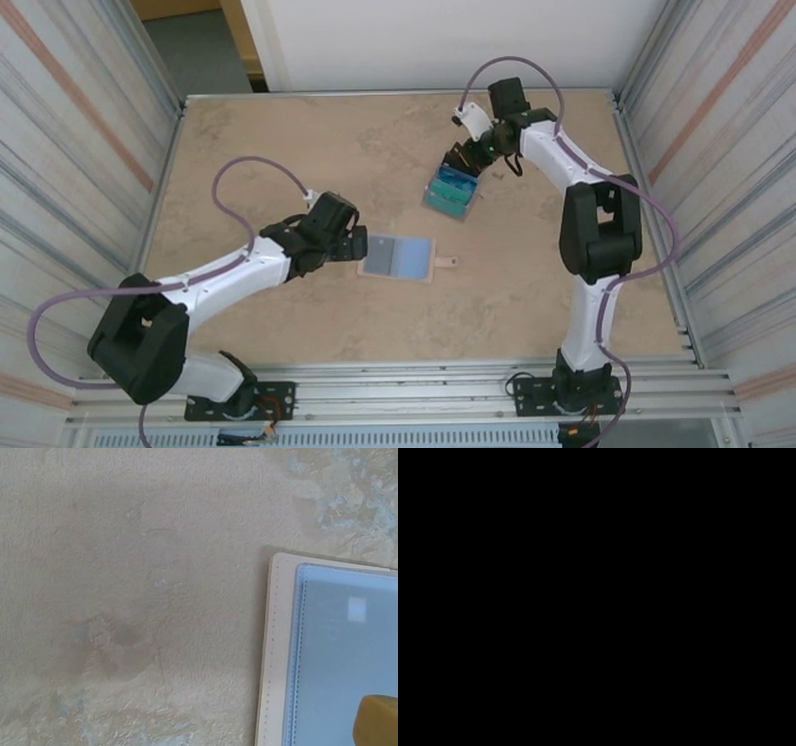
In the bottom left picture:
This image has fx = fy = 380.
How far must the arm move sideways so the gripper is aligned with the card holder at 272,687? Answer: 0.050 metres to the right
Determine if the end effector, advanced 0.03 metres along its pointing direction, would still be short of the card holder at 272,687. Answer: Yes
